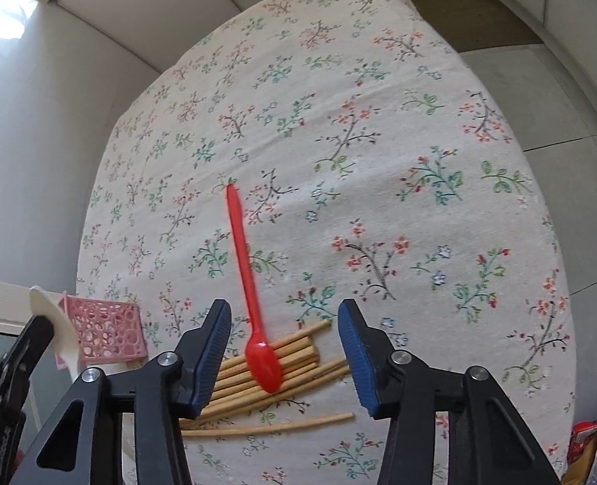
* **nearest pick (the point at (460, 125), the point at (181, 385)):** The point at (181, 385).
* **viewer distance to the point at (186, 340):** 8.6 cm.
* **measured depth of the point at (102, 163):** 43.3 cm.
